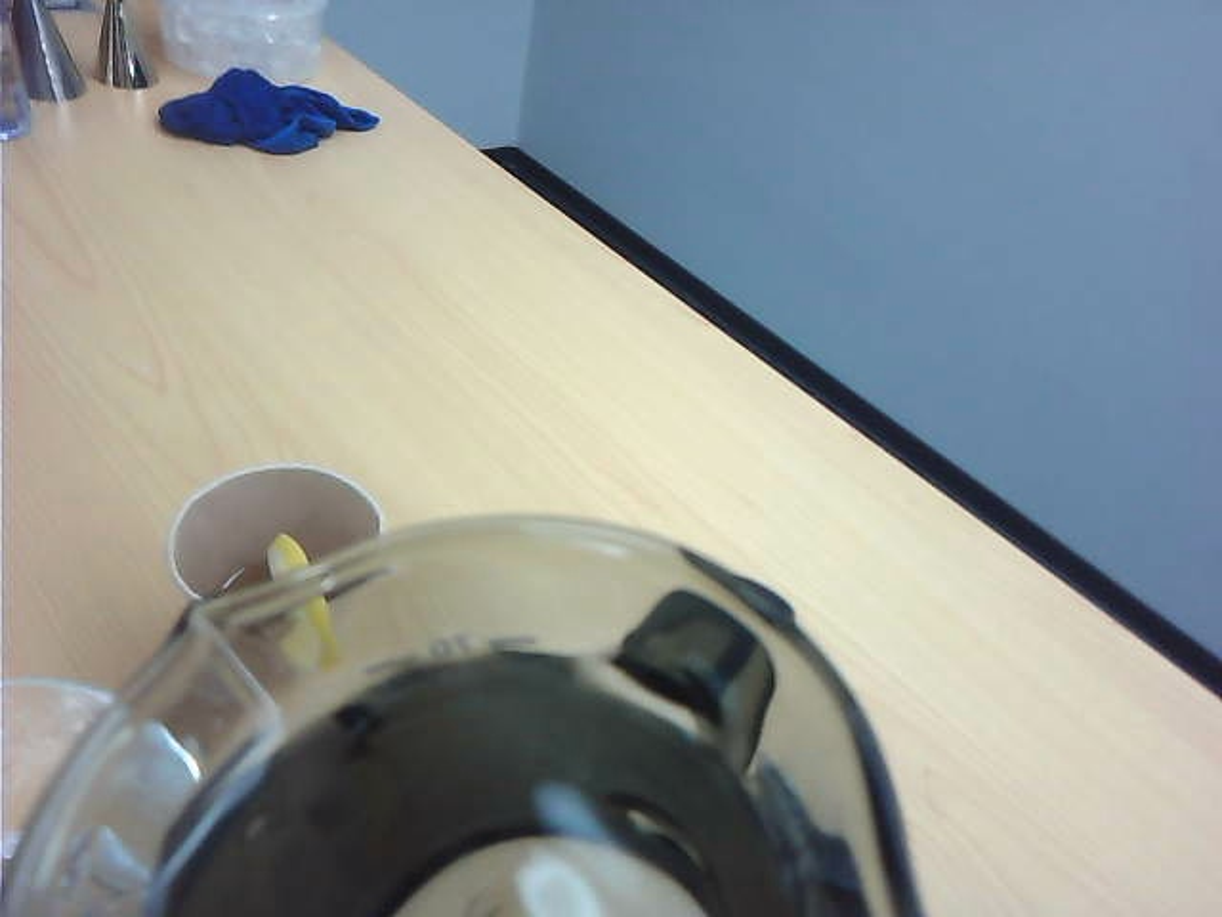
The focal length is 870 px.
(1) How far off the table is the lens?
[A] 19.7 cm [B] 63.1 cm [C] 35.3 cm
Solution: C
